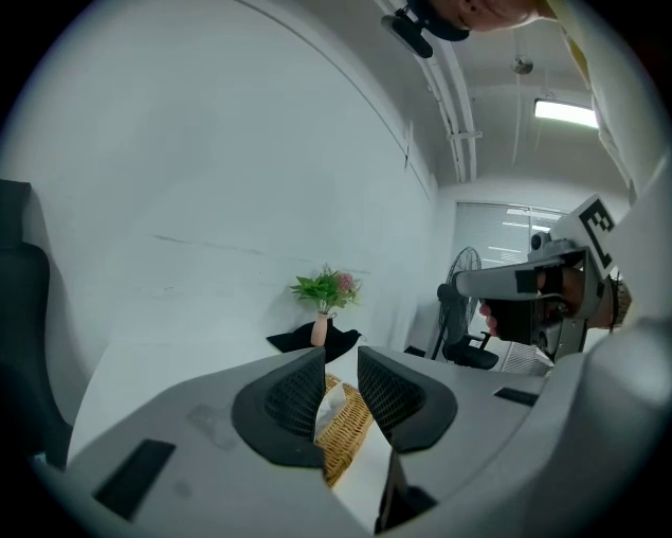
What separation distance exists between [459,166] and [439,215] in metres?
0.771

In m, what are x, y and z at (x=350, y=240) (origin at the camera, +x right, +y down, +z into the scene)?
(0.075, -0.143, 0.802)

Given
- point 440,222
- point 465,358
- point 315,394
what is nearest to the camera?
point 315,394

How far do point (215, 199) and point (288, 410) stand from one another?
1.650 feet

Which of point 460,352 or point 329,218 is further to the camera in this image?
point 460,352

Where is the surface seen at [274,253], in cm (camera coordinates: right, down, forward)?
(-21.0, -5.3, 52.6)

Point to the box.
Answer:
[356, 426]

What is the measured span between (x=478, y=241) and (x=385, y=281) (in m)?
1.798

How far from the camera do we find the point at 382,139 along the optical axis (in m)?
0.890

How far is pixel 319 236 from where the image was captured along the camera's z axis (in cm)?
65.2

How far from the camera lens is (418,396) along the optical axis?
4.9cm

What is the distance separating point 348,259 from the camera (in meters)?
0.814

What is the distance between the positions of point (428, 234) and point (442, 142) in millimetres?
1621

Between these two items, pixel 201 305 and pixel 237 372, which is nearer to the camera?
pixel 237 372

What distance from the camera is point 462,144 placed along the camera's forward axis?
1.342m

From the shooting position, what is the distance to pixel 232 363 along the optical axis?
1.478ft

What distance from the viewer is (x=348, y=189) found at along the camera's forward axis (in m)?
0.733

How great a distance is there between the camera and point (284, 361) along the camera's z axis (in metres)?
0.086
